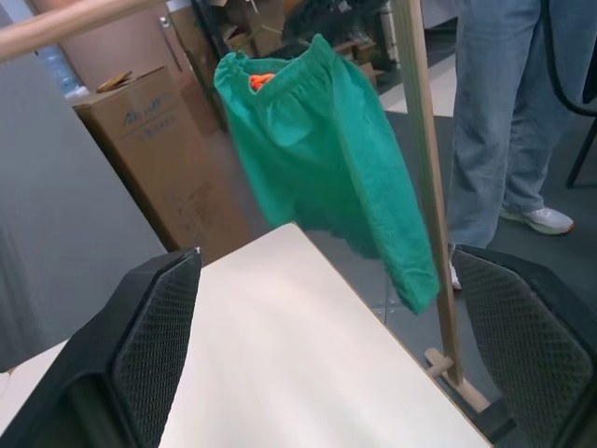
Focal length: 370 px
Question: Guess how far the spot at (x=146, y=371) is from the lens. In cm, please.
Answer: About 6.8 cm from the camera.

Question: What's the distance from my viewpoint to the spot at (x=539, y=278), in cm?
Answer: Its depth is about 7.4 cm.

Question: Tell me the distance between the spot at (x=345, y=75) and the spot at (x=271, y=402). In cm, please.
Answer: About 31.0 cm, straight-line.

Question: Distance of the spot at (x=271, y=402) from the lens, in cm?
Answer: About 29.8 cm from the camera.

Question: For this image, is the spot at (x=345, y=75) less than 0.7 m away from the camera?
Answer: Yes

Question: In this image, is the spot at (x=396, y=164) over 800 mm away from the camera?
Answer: No

